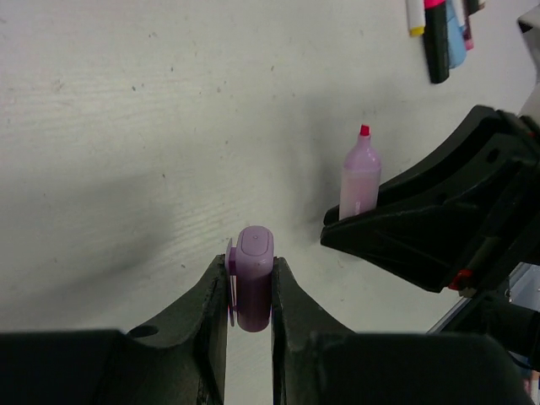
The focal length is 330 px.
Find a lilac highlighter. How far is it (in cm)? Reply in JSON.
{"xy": [248, 261], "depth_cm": 11.5}
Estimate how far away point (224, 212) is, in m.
0.21
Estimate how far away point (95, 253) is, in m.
0.17
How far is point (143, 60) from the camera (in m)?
0.17
